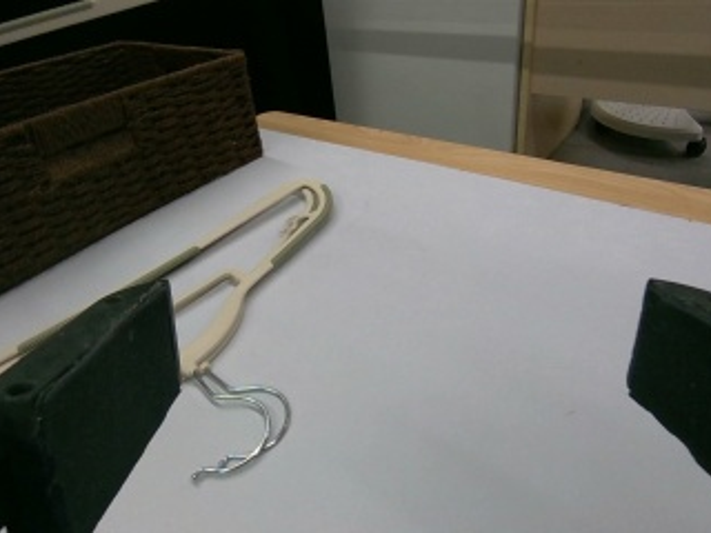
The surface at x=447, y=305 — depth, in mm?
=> 330 mm.
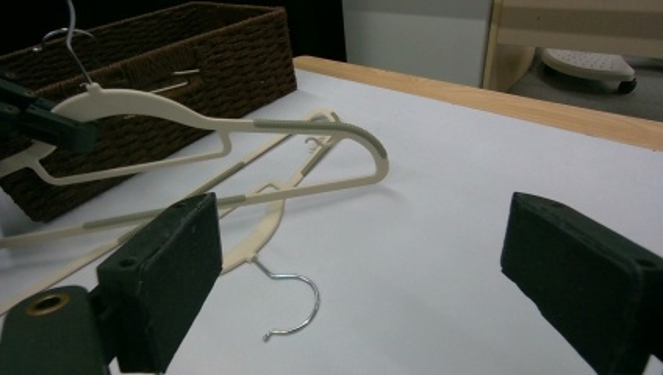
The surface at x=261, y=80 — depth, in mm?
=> 484 mm.
